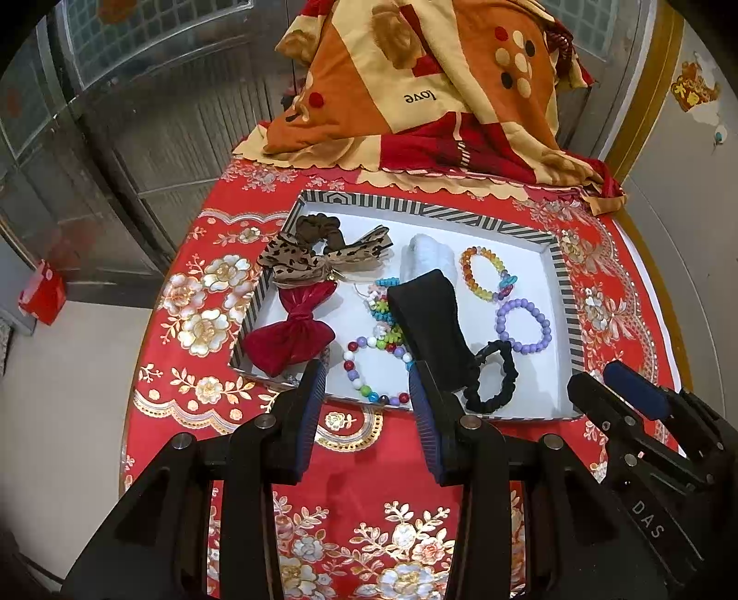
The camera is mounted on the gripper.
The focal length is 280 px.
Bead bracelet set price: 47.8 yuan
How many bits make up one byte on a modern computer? Eight bits
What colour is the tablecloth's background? Red
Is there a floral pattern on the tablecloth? Yes, there is
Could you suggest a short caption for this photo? Hair accessories and bracelets in a box
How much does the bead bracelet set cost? The bead bracelet set costs 47.8 yuan.
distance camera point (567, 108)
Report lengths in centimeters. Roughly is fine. About 47 centimetres
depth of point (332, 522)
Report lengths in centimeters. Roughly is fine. About 19 centimetres
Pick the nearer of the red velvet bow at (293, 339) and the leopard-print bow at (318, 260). The red velvet bow
